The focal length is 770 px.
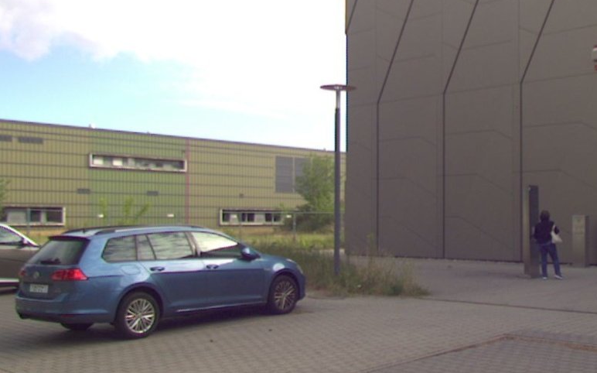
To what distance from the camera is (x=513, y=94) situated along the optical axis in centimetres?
2105

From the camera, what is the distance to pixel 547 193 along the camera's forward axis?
793 inches

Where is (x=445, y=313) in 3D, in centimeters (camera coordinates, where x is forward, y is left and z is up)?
(1191, -233, -195)

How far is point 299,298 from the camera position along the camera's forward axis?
41.6 ft

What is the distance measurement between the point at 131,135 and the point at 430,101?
6161 centimetres

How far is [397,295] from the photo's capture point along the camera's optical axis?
46.7ft

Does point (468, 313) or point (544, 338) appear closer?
point (544, 338)

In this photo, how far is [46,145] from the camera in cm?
7582

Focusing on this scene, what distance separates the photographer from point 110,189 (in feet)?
262

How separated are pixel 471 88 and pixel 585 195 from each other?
190 inches

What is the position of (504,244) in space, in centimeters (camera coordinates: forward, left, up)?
(2105, -581, -158)

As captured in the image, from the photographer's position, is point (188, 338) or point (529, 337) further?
point (188, 338)

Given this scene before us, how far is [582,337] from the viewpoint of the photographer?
9.18 m

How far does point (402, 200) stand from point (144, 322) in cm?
1434

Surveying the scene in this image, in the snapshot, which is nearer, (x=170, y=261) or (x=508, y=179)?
(x=170, y=261)

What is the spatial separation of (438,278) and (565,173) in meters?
4.80

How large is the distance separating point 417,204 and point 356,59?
5421 mm

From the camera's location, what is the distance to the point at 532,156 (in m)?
20.5

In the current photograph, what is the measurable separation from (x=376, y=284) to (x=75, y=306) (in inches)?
256

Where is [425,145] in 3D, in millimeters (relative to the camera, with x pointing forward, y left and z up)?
(23501, -3956, 1251)

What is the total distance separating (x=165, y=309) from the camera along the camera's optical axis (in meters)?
11.0

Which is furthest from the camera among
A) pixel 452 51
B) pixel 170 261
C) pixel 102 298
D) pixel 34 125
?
pixel 34 125

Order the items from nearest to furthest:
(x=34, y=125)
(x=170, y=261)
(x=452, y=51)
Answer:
(x=170, y=261)
(x=452, y=51)
(x=34, y=125)
